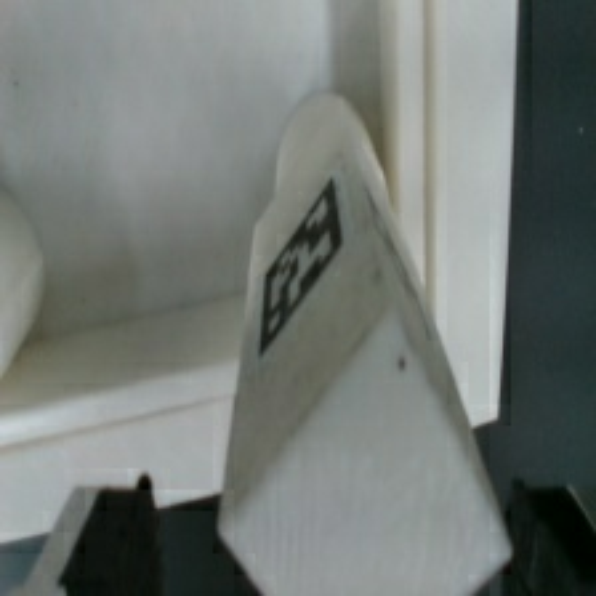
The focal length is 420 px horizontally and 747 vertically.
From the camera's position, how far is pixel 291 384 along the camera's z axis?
6.5cm

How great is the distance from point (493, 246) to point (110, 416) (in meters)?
0.119

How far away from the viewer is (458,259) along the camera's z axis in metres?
0.122

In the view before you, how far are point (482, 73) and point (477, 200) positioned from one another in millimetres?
20

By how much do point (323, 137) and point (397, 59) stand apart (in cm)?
2.2

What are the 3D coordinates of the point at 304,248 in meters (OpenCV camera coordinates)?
(0.000, -0.005, 0.087)

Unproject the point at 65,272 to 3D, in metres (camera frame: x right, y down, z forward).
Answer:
(-0.083, -0.004, 0.147)

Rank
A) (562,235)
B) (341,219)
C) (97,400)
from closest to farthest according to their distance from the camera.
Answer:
(341,219) < (97,400) < (562,235)

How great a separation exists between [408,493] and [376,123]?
9.3 cm

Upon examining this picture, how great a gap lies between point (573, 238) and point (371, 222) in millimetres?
117

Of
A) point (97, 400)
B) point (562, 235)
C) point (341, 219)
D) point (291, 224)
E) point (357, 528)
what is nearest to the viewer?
point (357, 528)

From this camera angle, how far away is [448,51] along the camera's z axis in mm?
108

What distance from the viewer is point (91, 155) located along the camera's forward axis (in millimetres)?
138

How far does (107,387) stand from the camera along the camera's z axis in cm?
13.2

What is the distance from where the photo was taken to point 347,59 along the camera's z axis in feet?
0.438

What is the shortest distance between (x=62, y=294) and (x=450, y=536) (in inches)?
5.50

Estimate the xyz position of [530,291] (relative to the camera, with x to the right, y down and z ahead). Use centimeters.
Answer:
(8.5, 0.0, 15.7)

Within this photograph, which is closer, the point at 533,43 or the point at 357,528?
the point at 357,528

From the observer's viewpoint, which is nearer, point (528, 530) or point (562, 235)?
point (528, 530)

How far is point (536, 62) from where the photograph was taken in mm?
137

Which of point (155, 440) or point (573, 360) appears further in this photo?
point (573, 360)

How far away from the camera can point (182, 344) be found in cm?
13.9

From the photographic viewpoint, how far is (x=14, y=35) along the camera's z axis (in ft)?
0.420
